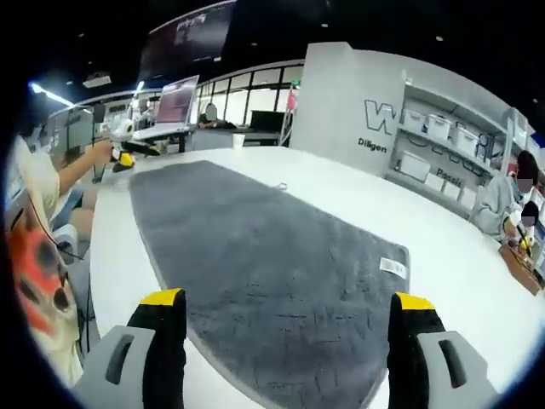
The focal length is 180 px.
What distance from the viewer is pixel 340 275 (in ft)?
0.729

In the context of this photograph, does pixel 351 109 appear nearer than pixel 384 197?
No

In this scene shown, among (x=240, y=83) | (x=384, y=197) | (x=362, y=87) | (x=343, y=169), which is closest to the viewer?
(x=384, y=197)

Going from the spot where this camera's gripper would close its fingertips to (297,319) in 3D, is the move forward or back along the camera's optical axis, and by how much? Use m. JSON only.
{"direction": "forward", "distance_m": 0.031}

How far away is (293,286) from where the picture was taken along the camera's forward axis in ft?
0.648

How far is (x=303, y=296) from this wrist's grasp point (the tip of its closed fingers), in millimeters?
70

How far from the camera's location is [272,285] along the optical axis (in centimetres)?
19.5

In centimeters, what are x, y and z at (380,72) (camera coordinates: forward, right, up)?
(178.7, 146.6, 209.5)

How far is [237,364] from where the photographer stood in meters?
0.108

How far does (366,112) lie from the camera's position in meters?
2.181

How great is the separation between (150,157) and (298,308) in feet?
2.932

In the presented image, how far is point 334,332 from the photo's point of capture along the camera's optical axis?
146mm

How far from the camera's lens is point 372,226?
37.3cm

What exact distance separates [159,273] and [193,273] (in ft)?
0.156

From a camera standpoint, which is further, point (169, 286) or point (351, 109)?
point (351, 109)

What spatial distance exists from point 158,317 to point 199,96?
7.506 metres

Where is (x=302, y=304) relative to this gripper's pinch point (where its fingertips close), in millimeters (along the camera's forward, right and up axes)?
(49, 11, -44)

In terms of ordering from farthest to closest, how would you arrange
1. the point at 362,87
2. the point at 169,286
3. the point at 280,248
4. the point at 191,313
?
the point at 362,87
the point at 280,248
the point at 169,286
the point at 191,313

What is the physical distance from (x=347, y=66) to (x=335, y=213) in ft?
9.713

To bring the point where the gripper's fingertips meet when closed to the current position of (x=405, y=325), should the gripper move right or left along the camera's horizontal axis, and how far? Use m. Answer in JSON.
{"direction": "right", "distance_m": 0.050}

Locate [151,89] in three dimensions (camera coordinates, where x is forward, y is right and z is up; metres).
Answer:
(3.773, -4.439, 4.191)

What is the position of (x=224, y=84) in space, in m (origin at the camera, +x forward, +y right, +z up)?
(4.409, -1.814, 4.014)

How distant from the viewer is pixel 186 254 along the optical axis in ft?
0.696

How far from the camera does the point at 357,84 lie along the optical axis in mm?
2078

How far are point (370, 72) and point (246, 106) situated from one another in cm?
332.3

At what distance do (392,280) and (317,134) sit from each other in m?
2.903

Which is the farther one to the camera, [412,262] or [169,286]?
[412,262]
